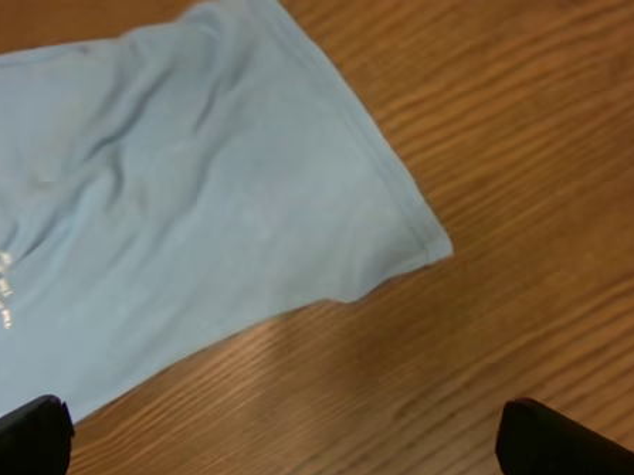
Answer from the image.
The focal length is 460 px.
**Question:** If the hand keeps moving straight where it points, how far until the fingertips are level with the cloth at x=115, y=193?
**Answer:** 213mm more.

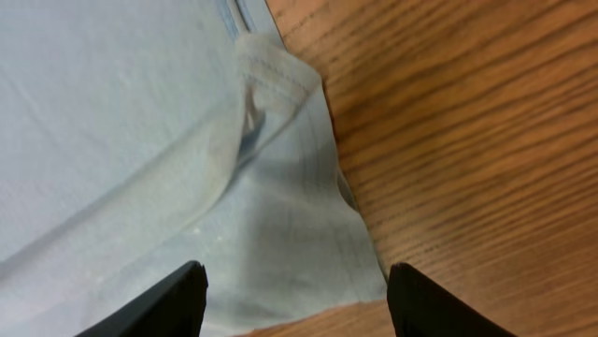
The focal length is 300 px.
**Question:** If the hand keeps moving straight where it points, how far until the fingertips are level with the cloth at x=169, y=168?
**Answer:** 71mm more.

